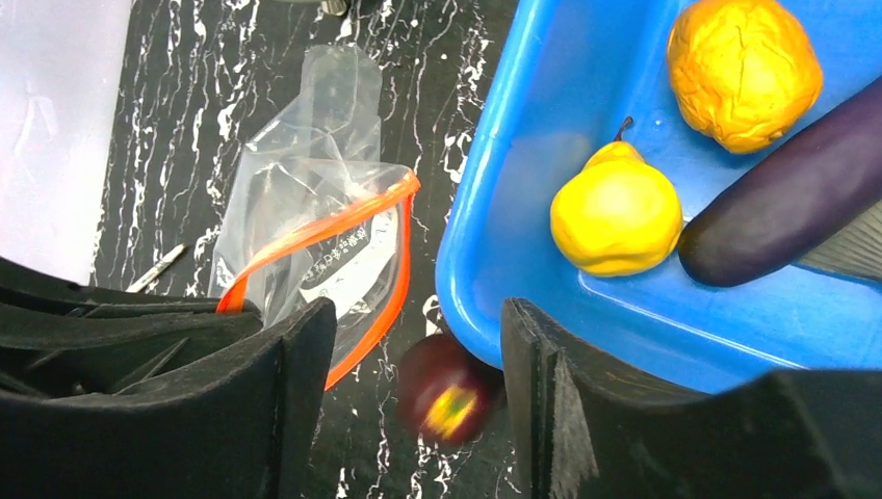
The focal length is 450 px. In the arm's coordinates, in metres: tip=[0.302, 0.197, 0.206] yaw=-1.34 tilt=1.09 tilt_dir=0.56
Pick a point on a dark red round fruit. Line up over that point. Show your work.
Dark red round fruit: pixel (448, 384)
Going straight down, the gripper lands at: (549, 305)
Gap right in the image ≈ -0.050 m
Gap up in the image ≈ -0.046 m
Image right, in the arm's axes = (cos(yaw), sin(yaw)) = (cos(-1.34), sin(-1.34)) = (0.229, -0.973)
Image up, in the arm's axes = (-sin(yaw), cos(yaw)) = (0.973, 0.229)
Move = gap right · image right + gap up · image up = -0.050 · (0.229, -0.973) + (-0.046) · (0.973, 0.229) = (-0.056, 0.038) m
New position = tip + move = (0.302, 0.197) + (-0.056, 0.038) = (0.246, 0.235) m
Distance to move = √((-0.056)² + 0.038²) = 0.068 m
Lined up to begin with (within 0.02 m)? 0.068 ≥ 0.02, so no
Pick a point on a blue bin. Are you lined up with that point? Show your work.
Blue bin: pixel (579, 78)
Going straight down, the gripper lands at: (549, 305)
Gap right in the image ≈ 0.031 m
Gap up in the image ≈ 0.124 m
Image right, in the arm's axes = (cos(yaw), sin(yaw)) = (cos(-1.34), sin(-1.34)) = (0.229, -0.973)
Image up, in the arm's axes = (-sin(yaw), cos(yaw)) = (0.973, 0.229)
Move = gap right · image right + gap up · image up = 0.031 · (0.229, -0.973) + 0.124 · (0.973, 0.229) = (0.128, -0.002) m
New position = tip + move = (0.302, 0.197) + (0.128, -0.002) = (0.430, 0.195) m
Distance to move = √(0.128² + (-0.002)²) = 0.128 m
Lined up (within 0.02 m)? 0.128 ≥ 0.02, so no
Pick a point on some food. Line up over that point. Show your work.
Food: pixel (743, 61)
Going straight down, the gripper lands at: (549, 305)
Gap right in the image ≈ 0.107 m
Gap up in the image ≈ 0.116 m
Image right, in the arm's axes = (cos(yaw), sin(yaw)) = (cos(-1.34), sin(-1.34)) = (0.229, -0.973)
Image up, in the arm's axes = (-sin(yaw), cos(yaw)) = (0.973, 0.229)
Move = gap right · image right + gap up · image up = 0.107 · (0.229, -0.973) + 0.116 · (0.973, 0.229) = (0.137, -0.078) m
New position = tip + move = (0.302, 0.197) + (0.137, -0.078) = (0.439, 0.119) m
Distance to move = √(0.137² + (-0.078)²) = 0.158 m
Lined up to begin with (within 0.02 m)? 0.158 ≥ 0.02, so no
